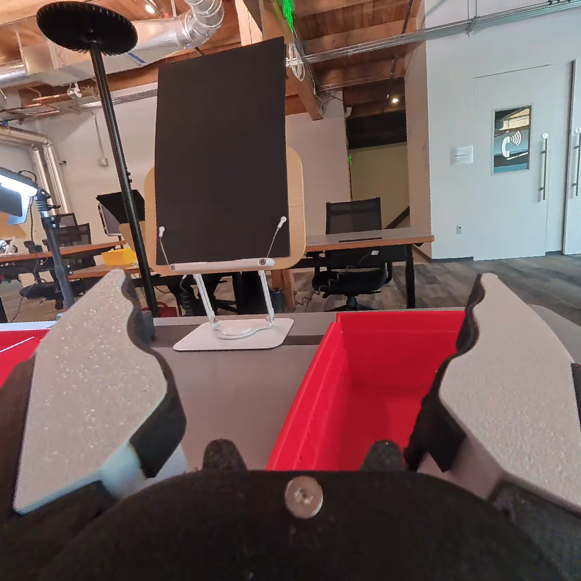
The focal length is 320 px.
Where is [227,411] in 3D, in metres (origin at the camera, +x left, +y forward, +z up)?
(0.081, 0.427, -0.156)

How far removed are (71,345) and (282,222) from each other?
1.725 feet

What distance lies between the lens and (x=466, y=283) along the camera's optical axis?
338.7 centimetres

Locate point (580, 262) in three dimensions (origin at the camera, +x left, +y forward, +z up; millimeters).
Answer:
(-3508, 3687, 352)

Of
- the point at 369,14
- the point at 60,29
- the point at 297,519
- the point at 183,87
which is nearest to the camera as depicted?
the point at 297,519

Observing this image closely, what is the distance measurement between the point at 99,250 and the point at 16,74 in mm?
2553

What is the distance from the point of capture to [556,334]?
1.711 ft

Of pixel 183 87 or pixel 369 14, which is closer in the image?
pixel 183 87

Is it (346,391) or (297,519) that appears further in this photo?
(346,391)

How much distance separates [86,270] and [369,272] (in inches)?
76.64

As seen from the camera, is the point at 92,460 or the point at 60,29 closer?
the point at 92,460

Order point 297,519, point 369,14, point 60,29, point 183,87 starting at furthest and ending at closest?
1. point 369,14
2. point 60,29
3. point 183,87
4. point 297,519

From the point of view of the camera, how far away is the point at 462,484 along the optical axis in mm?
65

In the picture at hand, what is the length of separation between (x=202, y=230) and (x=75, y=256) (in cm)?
245.6

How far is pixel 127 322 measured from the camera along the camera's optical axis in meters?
0.092

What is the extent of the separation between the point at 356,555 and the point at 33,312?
14.979 ft

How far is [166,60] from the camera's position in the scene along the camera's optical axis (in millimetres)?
4466

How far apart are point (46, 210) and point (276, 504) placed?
117.7 cm

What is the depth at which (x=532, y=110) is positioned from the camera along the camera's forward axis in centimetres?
380.4

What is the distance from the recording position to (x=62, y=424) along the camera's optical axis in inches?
2.64

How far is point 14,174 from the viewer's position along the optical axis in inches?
32.56

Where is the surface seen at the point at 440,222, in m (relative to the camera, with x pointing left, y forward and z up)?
(-2.144, 4.408, 0.985)

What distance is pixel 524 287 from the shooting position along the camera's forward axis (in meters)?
3.012
